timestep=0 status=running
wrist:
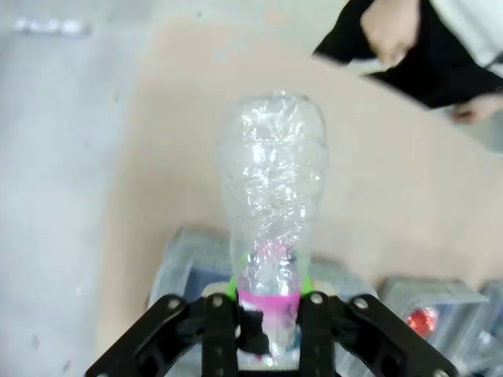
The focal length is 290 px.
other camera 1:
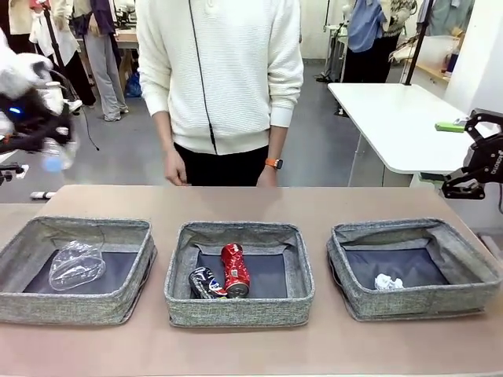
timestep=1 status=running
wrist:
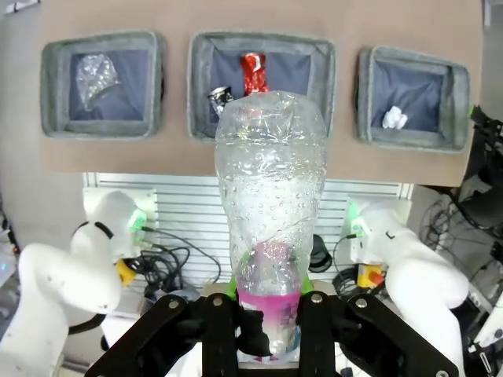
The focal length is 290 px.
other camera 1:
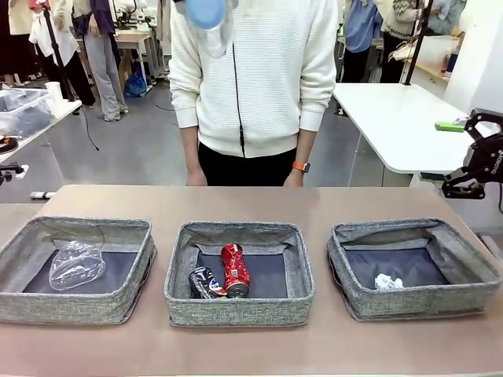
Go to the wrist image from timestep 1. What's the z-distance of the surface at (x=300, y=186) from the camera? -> 0.100 meters
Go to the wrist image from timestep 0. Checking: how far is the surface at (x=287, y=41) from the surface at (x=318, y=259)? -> 1.138 meters
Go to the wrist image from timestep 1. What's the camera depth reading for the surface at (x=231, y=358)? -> 0.081 meters
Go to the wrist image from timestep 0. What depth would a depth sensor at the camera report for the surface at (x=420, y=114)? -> 0.387 meters
